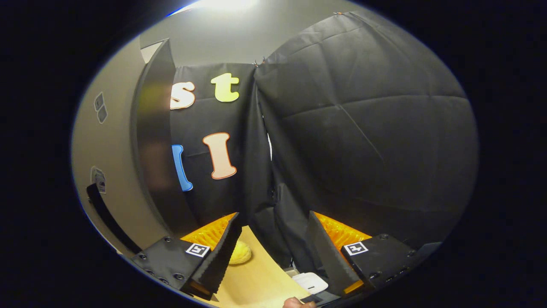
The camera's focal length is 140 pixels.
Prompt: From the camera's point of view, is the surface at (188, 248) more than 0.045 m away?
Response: yes

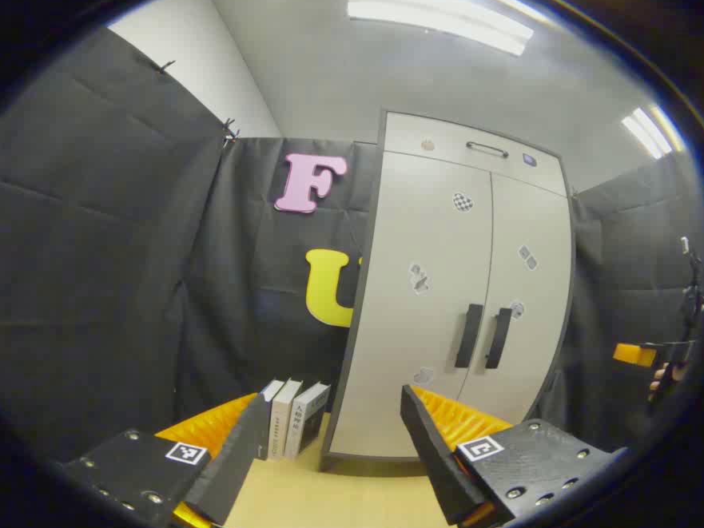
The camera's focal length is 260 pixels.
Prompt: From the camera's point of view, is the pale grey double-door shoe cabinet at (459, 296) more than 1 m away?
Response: no

